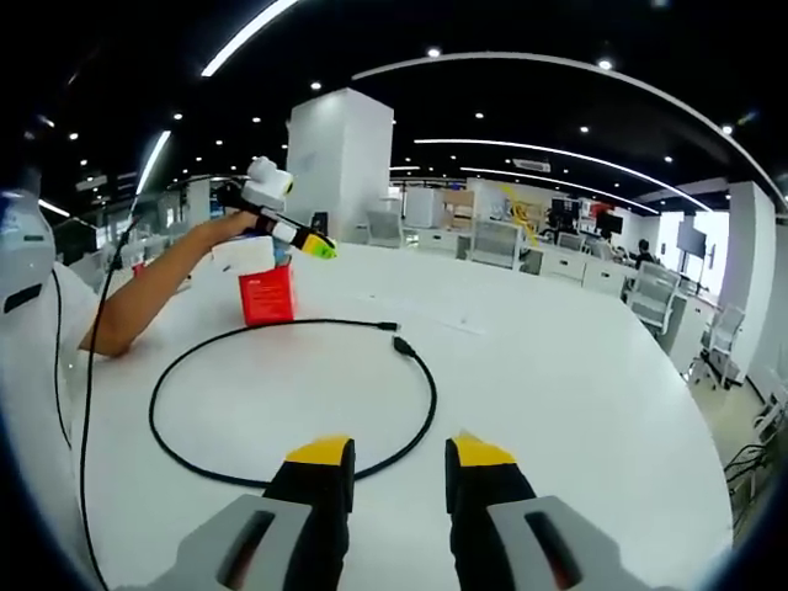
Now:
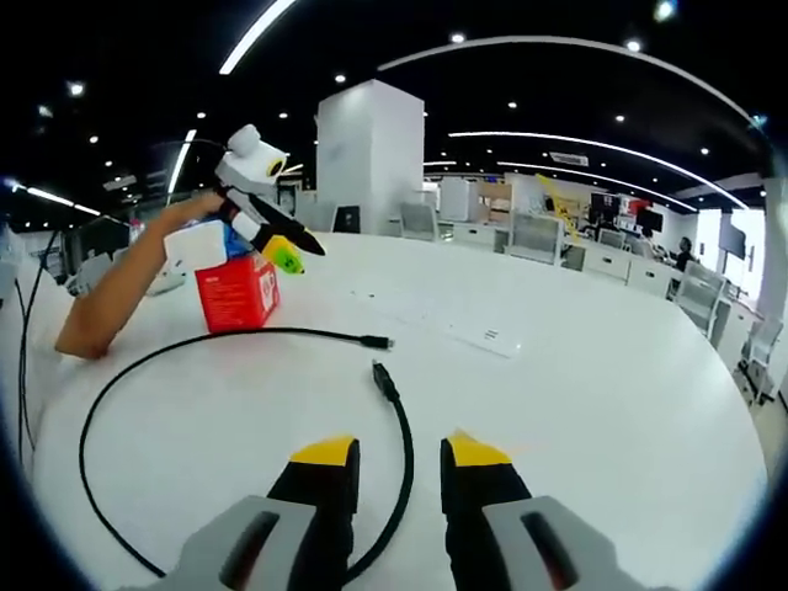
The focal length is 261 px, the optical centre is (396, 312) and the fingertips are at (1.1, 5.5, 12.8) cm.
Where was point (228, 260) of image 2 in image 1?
[275, 267]
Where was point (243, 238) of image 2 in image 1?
[283, 242]
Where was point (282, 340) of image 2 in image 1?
[314, 329]
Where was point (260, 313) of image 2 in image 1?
[293, 307]
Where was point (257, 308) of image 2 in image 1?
[291, 303]
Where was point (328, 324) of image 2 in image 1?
[346, 315]
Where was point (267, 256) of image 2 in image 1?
[307, 251]
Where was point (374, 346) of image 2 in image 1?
[388, 329]
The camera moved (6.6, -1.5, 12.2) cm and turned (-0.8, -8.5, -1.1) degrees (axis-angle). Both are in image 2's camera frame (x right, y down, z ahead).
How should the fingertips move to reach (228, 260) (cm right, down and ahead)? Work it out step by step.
Same point in image 1: (275, 267)
Lens distortion: too large to triangulate
Estimated depth: about 25.2 cm
Right of the camera: about -19.5 cm
Down from the camera: about -6.0 cm
Offset = (right, down, depth) - fingertips = (-19.5, -6.0, 25.2) - (1.1, 5.5, 12.8) = (-20.6, -11.5, 12.4) cm
Between the fingers? no
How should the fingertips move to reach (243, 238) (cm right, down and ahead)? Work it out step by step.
Same point in image 1: (283, 242)
Lens distortion: too large to triangulate
Estimated depth: about 25.2 cm
Right of the camera: about -17.5 cm
Down from the camera: about -8.5 cm
Offset = (right, down, depth) - fingertips = (-17.5, -8.5, 25.2) - (1.1, 5.5, 12.8) = (-18.6, -14.0, 12.4) cm
Between the fingers? no
